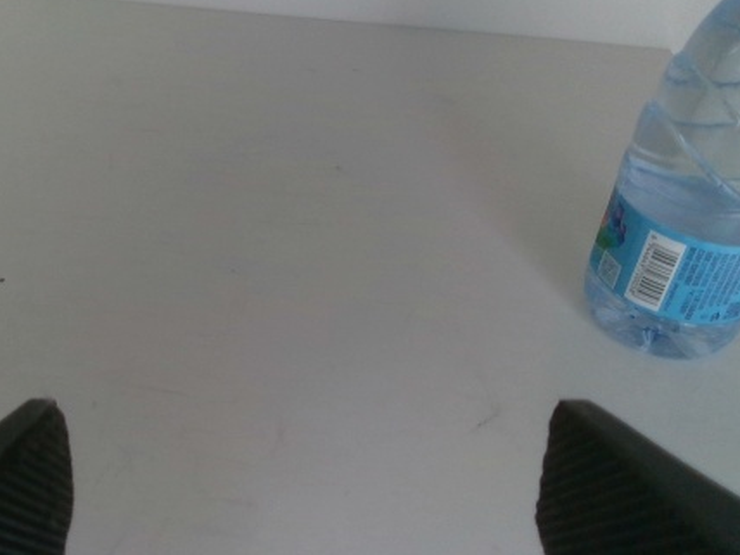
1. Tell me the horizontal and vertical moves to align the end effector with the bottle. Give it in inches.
6.0 inches to the right and 0.1 inches up
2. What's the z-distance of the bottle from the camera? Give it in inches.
Approximately 11.0 inches
